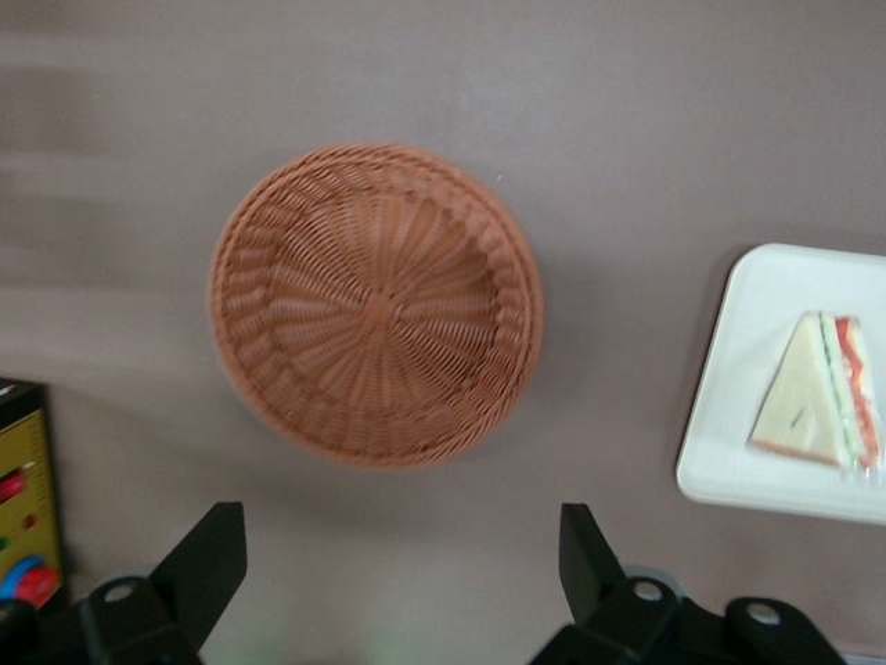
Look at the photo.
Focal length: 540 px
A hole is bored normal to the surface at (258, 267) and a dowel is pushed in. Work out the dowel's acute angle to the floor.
36 degrees.
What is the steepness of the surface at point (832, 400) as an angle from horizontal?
1 degree.
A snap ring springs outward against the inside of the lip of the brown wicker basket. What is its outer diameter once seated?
275 millimeters.
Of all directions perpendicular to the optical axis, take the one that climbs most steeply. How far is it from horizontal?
17 degrees.
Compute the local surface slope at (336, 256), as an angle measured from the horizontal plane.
0 degrees.
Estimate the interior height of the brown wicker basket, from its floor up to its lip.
46 millimeters.
